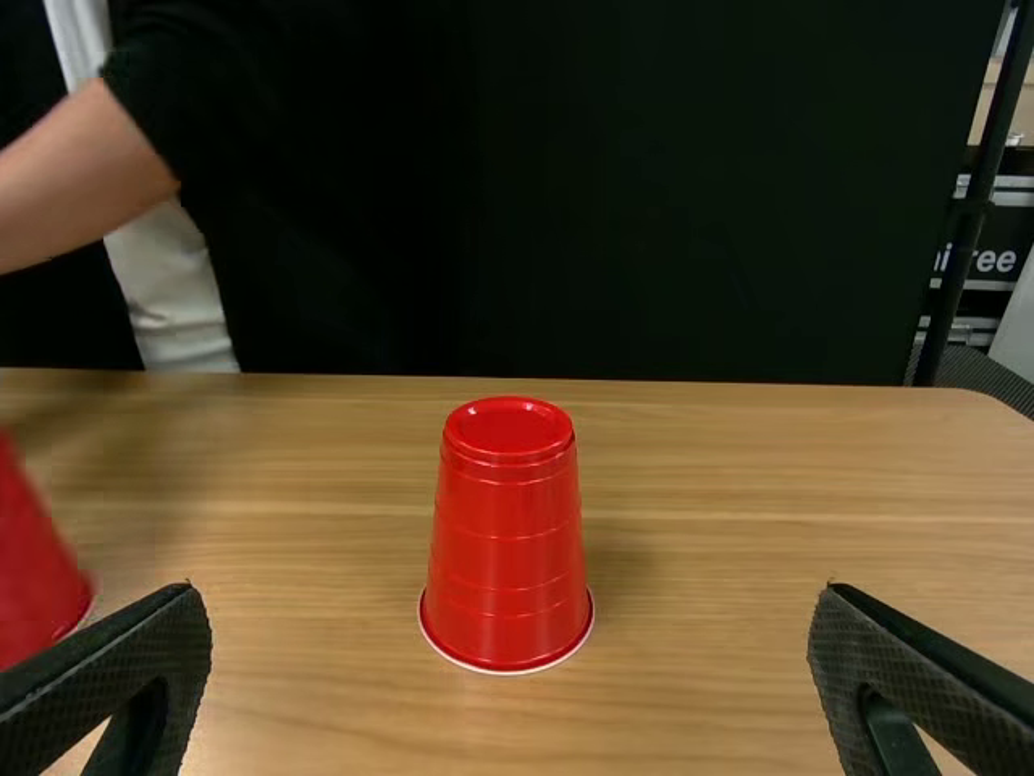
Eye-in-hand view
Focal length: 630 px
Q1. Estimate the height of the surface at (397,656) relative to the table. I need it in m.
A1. Its height is 0.000 m.

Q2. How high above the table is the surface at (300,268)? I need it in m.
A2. Its height is 0.102 m.

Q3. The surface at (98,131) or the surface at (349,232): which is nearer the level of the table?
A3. The surface at (349,232) is lower.

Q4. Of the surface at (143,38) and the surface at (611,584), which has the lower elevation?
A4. It's the surface at (611,584).

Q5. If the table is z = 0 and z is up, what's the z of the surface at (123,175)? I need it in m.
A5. Its height is 0.207 m.

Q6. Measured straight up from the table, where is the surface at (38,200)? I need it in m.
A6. Its height is 0.194 m.

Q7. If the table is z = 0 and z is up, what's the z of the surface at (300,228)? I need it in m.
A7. Its height is 0.143 m.

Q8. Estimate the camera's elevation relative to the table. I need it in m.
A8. It's 0.251 m up.

